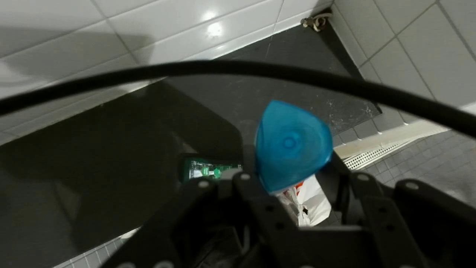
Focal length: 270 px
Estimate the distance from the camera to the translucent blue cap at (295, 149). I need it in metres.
approx. 0.149m
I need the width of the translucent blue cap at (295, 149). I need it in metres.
approx. 0.040m
